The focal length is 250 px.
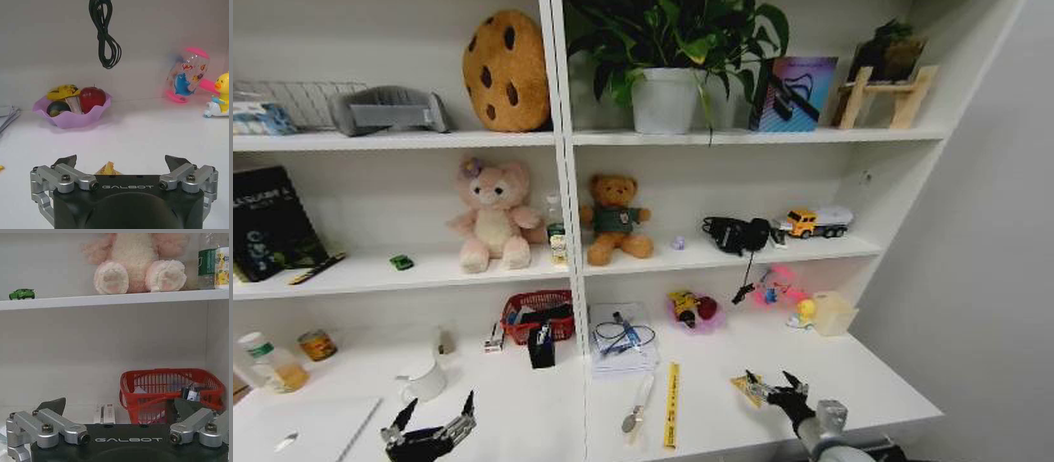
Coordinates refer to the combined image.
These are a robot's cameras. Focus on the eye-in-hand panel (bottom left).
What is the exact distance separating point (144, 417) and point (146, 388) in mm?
152

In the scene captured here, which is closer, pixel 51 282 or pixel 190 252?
pixel 190 252

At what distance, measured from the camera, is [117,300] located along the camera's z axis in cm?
47.7

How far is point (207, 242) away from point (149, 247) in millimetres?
127

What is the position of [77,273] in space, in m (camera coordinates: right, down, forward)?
(-0.107, -0.212, 0.698)

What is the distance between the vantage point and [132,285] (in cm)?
55.4

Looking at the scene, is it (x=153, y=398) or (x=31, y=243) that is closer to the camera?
(x=153, y=398)

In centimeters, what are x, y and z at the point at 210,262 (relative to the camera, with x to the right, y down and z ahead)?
(21.1, -18.7, 53.8)

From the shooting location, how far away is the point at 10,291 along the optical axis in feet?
2.356

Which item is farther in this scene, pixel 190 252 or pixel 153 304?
pixel 153 304

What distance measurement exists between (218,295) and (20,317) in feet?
1.814

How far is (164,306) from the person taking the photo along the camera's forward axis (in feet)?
2.332

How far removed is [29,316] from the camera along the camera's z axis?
2.400 feet

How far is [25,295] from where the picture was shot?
549 millimetres

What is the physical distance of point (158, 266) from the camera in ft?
1.603

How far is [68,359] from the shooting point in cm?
75.7

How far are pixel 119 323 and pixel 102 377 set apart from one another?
0.178m
